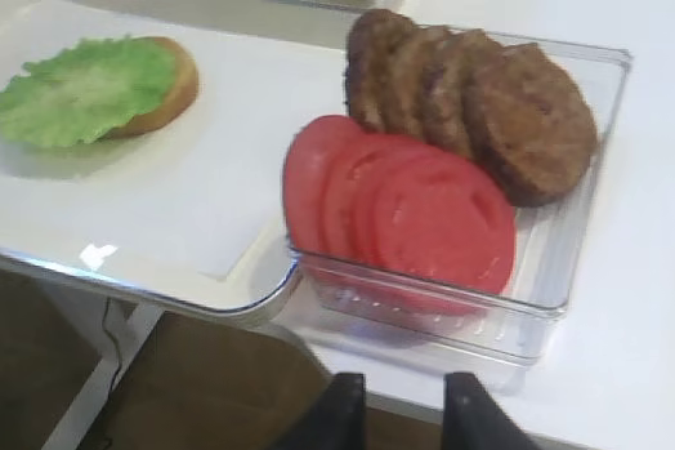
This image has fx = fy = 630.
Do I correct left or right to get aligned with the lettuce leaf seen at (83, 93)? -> left
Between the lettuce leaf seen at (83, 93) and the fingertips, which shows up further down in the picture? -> the fingertips
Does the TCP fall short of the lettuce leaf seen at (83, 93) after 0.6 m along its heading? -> no
